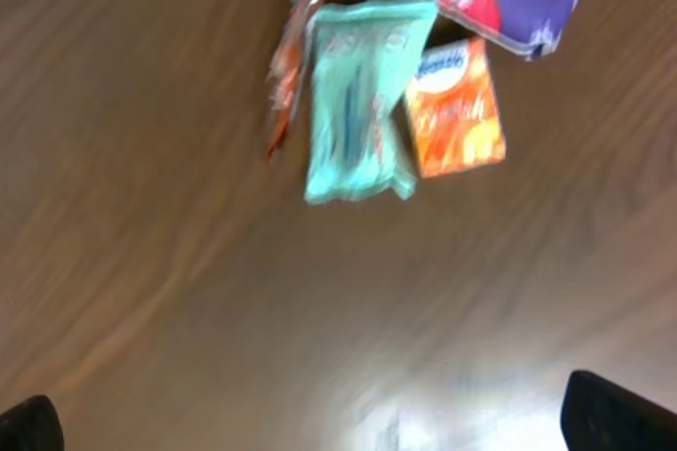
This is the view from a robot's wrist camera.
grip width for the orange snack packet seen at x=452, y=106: 5.4 centimeters.
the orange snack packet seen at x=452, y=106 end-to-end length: 7.6 centimeters.
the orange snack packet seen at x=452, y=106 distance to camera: 31.0 centimeters.
